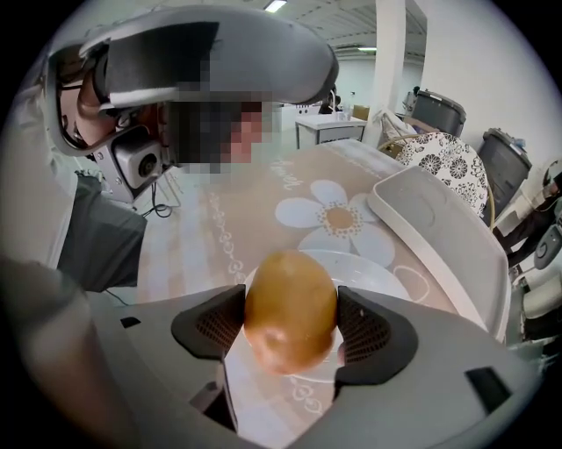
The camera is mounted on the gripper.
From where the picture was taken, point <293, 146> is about 162.4 cm away.
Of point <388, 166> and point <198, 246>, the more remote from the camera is point <388, 166>.
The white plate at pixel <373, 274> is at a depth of 12.3 cm.
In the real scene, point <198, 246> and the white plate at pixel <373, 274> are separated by 23.5 cm, point to point.
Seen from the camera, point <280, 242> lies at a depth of 17.2 cm.
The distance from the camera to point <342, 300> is 7.6 cm.
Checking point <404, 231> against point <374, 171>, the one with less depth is point <404, 231>.
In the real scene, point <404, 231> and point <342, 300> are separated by 14.0 cm, point to point.
